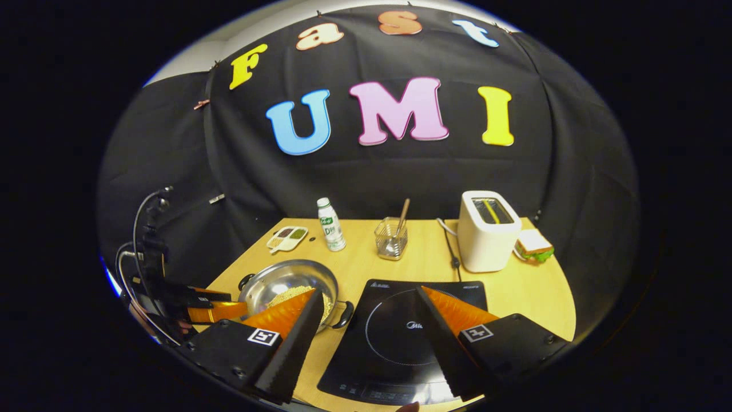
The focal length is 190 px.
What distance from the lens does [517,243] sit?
403 millimetres

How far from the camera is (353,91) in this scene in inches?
24.77

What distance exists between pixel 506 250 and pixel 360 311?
374 millimetres

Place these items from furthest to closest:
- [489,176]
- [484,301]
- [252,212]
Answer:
[252,212] > [489,176] > [484,301]

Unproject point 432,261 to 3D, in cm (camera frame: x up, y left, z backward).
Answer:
(-17.1, -19.3, -50.4)

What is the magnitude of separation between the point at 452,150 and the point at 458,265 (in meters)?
0.528

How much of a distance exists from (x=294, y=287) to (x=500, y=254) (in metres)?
0.541

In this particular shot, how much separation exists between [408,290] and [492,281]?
229 millimetres

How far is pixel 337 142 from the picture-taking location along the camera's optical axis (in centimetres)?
76.9

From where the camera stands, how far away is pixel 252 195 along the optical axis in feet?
2.894

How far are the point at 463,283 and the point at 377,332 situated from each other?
22.3 centimetres

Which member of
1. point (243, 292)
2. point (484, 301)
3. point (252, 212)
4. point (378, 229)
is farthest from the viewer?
point (252, 212)

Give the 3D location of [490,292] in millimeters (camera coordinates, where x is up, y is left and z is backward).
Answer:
(-224, -297, -330)

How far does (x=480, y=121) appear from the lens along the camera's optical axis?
0.581 m

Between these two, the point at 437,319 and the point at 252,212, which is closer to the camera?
the point at 437,319

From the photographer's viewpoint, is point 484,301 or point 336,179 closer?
point 484,301

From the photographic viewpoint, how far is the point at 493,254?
1.177 ft

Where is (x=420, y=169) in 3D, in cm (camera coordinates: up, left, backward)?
(20.0, -22.7, -75.7)

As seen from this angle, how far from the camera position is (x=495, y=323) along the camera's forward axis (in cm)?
6.2

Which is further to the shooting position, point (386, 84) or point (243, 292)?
point (386, 84)

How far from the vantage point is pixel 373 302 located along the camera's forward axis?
351mm

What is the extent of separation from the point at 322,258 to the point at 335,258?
4.8 cm

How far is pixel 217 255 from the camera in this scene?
37.05 inches
